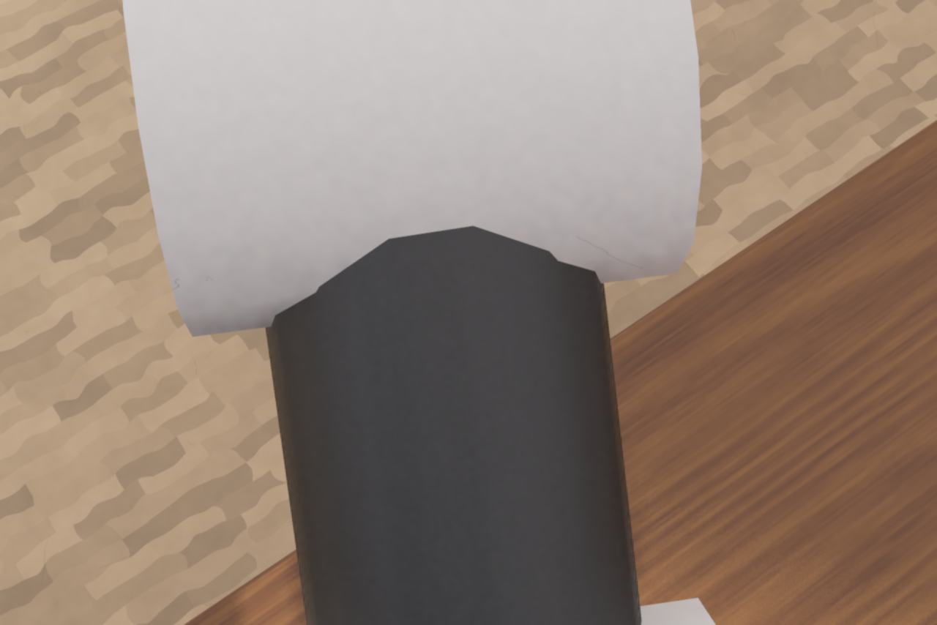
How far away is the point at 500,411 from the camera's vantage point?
0.262 m

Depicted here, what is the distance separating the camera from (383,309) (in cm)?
25.9

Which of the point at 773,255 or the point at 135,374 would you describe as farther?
the point at 135,374

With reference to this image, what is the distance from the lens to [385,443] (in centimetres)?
26.3

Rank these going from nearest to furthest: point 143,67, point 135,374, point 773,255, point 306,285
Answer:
point 143,67
point 306,285
point 773,255
point 135,374

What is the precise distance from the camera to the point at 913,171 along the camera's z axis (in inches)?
22.69

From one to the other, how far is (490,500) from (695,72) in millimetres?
77

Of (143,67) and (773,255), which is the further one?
(773,255)

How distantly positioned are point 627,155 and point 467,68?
29 millimetres

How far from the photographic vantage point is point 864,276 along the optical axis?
0.556 meters

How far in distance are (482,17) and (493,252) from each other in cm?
3.8

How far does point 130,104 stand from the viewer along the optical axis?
1526 mm

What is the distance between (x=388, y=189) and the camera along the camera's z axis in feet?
0.821

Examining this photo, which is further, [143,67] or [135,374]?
[135,374]

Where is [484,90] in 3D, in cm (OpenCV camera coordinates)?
(0.3, -3.4, 24.6)

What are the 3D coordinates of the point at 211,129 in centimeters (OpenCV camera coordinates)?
(-3.9, -2.8, 24.3)

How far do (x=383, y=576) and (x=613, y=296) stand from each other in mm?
1168

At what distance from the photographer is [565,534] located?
0.882ft

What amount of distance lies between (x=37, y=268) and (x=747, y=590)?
1060mm

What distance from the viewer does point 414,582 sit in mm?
265

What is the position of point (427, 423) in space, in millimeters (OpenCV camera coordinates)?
(-7, 18, 261)

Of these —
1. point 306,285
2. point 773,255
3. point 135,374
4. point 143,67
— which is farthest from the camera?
point 135,374
